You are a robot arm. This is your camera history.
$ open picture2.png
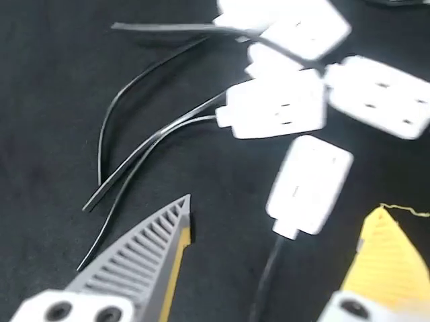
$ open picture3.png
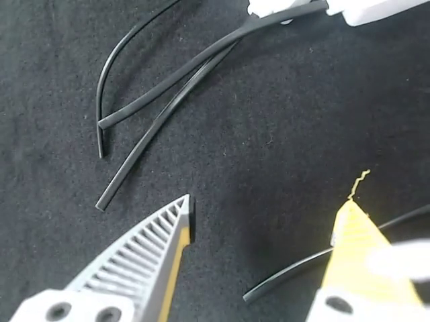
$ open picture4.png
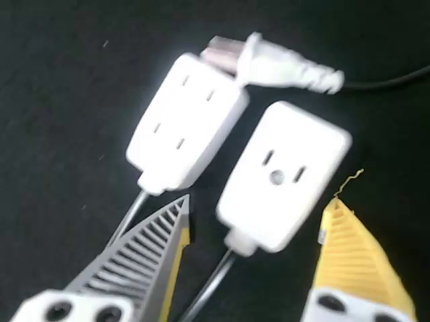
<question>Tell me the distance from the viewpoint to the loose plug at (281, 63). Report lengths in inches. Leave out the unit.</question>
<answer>4.5</answer>
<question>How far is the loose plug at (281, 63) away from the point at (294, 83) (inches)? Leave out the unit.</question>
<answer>0.4</answer>
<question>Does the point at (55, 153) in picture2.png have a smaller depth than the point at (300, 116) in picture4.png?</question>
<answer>No.</answer>
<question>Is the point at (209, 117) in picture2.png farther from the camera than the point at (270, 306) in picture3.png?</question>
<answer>Yes.</answer>
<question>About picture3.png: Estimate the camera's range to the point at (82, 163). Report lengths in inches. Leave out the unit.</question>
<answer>7.1</answer>
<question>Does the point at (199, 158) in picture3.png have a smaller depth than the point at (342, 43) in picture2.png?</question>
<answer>Yes.</answer>
